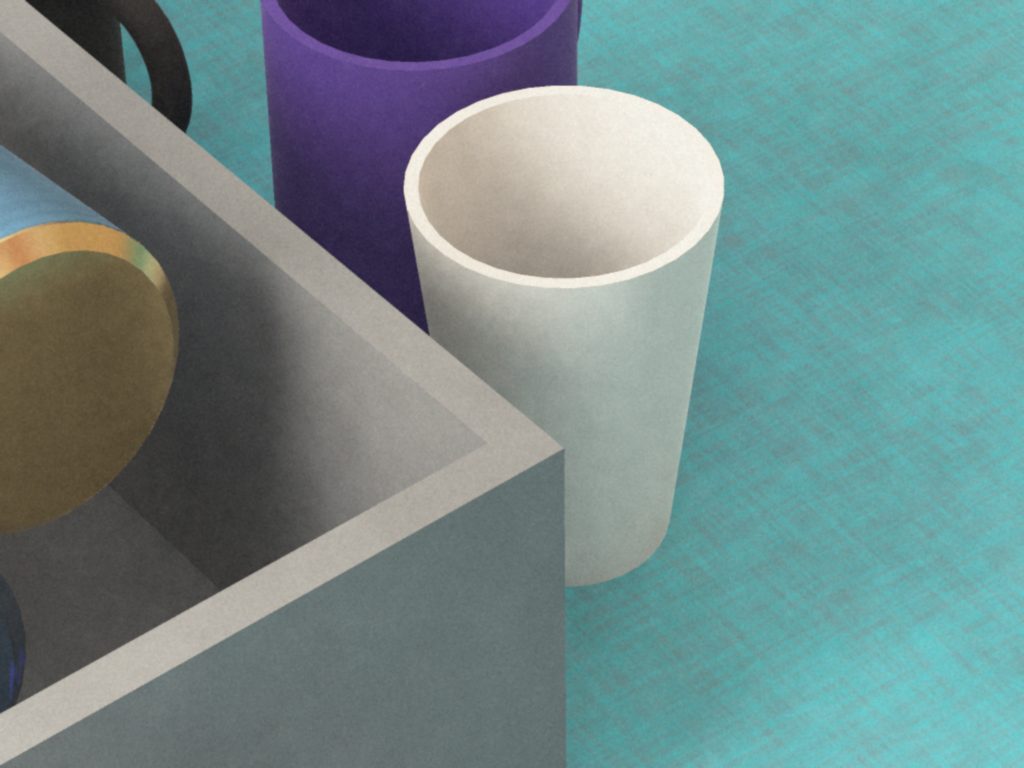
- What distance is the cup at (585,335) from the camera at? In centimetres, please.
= 81.4
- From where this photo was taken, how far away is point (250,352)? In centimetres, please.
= 80.3
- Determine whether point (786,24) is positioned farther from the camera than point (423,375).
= yes
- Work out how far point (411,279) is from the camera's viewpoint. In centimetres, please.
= 89.0
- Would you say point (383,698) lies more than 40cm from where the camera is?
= yes
